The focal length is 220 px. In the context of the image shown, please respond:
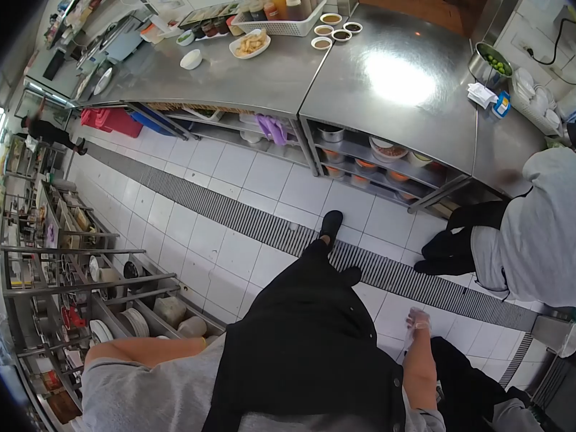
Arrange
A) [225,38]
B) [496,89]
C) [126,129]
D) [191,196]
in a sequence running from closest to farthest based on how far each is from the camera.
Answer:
[496,89] < [225,38] < [191,196] < [126,129]

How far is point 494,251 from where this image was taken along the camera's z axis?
444 millimetres

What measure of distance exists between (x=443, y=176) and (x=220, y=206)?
147.4 cm

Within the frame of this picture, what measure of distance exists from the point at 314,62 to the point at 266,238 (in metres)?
1.176

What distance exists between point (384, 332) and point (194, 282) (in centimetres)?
148.3

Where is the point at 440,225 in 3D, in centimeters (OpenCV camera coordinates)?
(99.6, 5.7, 120.8)

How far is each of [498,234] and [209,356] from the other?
74.8 centimetres

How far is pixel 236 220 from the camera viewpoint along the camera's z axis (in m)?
1.599

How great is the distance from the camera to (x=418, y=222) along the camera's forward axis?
128.3 cm

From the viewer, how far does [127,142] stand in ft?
6.609

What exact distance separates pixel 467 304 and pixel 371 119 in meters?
1.526

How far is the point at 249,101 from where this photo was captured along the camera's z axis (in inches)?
26.78

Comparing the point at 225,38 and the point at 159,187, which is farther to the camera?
the point at 159,187

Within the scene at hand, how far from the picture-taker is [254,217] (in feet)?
5.241

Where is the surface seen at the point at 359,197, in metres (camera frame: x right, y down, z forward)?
(0.461, -0.123, 1.384)

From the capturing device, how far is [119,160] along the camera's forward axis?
6.965 feet

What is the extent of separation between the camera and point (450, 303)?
3.836 feet

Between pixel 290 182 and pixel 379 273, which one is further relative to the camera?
pixel 290 182

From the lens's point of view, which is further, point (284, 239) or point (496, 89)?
point (284, 239)

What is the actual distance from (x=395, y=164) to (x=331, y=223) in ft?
2.227

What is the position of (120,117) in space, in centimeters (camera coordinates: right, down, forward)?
(-205.7, -119.0, 190.2)

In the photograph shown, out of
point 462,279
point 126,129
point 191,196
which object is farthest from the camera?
point 126,129

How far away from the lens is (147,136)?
1.914 meters
